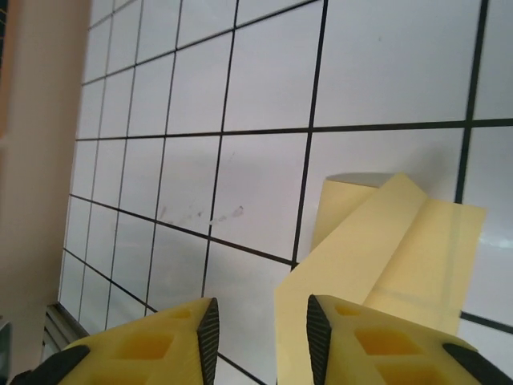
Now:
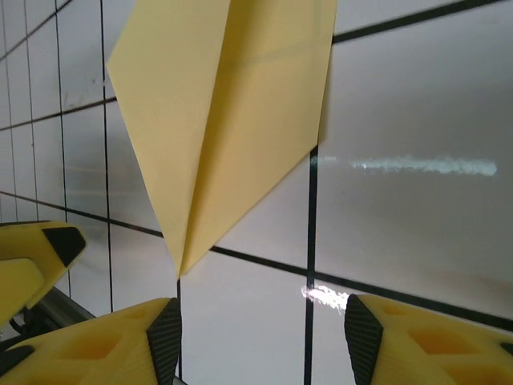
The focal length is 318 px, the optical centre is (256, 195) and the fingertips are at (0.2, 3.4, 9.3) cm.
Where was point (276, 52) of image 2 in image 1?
[403, 296]
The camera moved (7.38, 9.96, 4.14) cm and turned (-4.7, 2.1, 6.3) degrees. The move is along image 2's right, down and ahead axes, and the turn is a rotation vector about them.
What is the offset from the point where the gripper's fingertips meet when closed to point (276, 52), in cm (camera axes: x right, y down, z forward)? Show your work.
Same point in image 1: (403, 296)
Lens distortion: small
Corrected for the turn = (403, 296) rotated by (4.7, -2.1, -6.3) degrees = (395, 251)
Shift in y = 251 − 52 = 199 px
Pixels from centre = 251 − 195 = 56 px
Depth = (focal length × move down − pixels from centre × move ahead) ÷ shift = (318 × 9.96 − 56 × 4.14) ÷ 199 = (3167.28 − 231.84) ÷ 199 = 2935.44 ÷ 199 = 14.8 cm
Right of the camera = (x − centre x) × depth ÷ focal length = (276 − 256) × 14.8 ÷ 318 = 0.9 cm
Down from the camera = (y − centre y) × depth ÷ focal length = (52 − 195) × 14.8 ÷ 318 = -6.7 cm
From the fingertips = (right, down, depth) − fingertips = (0.9, -6.7, 14.8) − (0.2, 3.4, 9.3) = (0.7, -10.1, 5.5) cm
Between the fingers? no
